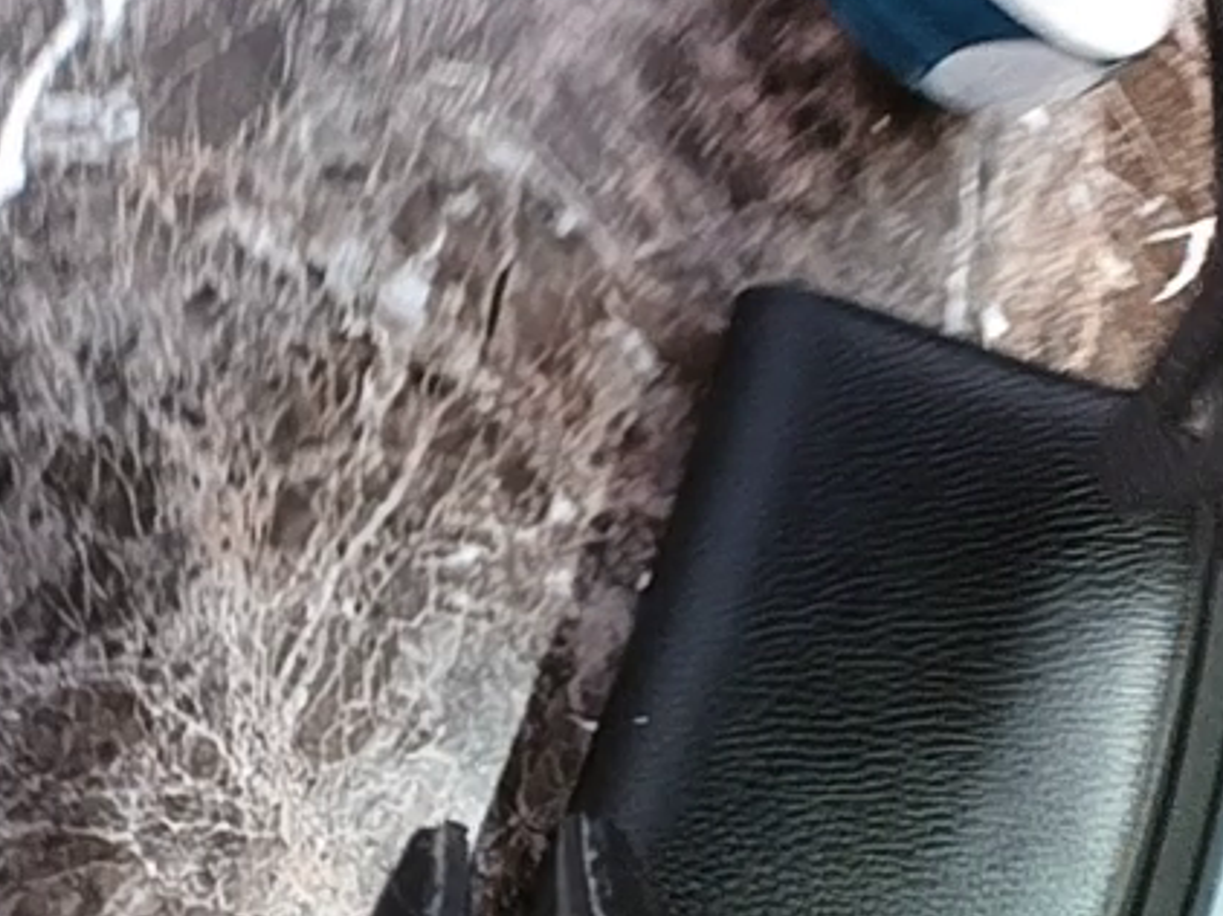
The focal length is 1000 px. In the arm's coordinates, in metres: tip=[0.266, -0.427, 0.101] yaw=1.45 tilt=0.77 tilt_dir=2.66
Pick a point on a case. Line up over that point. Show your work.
Case: at (925, 679)
Spot straight below the gripper: (368, 757)
Gap right in the picture ≈ 0.100 m
Gap up in the picture ≈ 0.009 m
Picture right, in the arm's axes = (cos(yaw), sin(yaw)) = (cos(1.45), sin(1.45)) = (0.121, 0.993)
Picture up, in the arm's axes = (-sin(yaw), cos(yaw)) = (-0.993, 0.121)
Move = gap right * picture right + gap up * picture up = 0.100 * (0.121, 0.993) + 0.009 * (-0.993, 0.121) = (0.003, 0.100) m
New position = tip + move = (0.266, -0.427) + (0.003, 0.100) = (0.269, -0.327) m
Distance to move = sqrt(0.003^2 + 0.100^2) = 0.100 m
Lined up before the move (within 0.02 m)? 0.100 >= 0.02, so no
